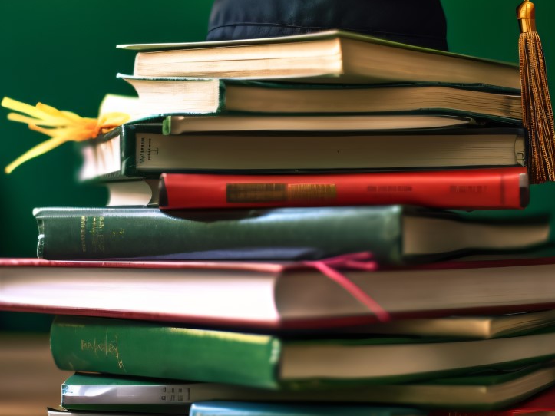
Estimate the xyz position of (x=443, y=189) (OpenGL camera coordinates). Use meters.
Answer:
(0.12, 0.01, -0.68)

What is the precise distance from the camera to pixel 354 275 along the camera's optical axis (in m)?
0.63

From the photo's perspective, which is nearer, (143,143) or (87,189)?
(143,143)

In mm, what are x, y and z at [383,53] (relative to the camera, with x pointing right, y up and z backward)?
(77, 113, -695)

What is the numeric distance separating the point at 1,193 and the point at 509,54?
4.19 ft

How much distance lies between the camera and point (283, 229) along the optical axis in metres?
0.66

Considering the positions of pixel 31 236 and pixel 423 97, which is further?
pixel 31 236

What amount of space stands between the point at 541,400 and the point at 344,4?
34 centimetres

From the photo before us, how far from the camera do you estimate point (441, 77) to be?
751mm

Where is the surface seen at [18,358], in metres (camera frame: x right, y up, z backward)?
(-0.39, -0.22, -1.43)

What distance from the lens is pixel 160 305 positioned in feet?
2.27

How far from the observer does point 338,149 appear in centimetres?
73

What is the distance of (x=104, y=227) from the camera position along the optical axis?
2.41 feet

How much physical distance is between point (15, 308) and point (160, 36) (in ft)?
5.16

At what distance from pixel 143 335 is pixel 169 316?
0.04 metres

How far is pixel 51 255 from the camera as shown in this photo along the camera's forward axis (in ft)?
2.51

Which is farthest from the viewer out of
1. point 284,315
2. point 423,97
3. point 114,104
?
point 114,104

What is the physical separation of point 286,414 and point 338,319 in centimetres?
7

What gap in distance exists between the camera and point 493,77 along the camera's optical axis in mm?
814

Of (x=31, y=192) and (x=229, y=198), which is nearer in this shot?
(x=229, y=198)

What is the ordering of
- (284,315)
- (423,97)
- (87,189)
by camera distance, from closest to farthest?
(284,315)
(423,97)
(87,189)

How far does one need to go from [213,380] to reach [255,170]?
0.16 meters

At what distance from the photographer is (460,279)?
2.27 feet
